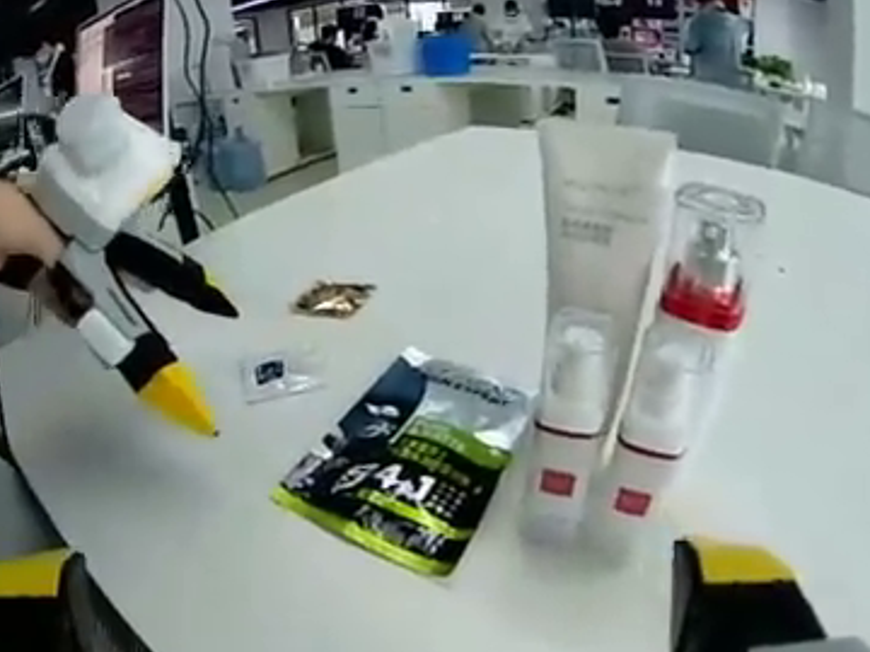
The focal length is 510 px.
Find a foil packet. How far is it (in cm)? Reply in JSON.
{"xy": [327, 303], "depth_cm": 47.3}
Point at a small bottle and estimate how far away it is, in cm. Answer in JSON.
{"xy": [564, 431], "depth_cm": 18.6}
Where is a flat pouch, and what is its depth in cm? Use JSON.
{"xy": [407, 462], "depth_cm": 28.7}
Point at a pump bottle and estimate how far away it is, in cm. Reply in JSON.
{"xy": [675, 375], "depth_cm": 15.8}
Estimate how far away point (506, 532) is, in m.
0.24
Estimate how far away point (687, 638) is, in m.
0.07
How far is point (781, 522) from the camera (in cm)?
20.1
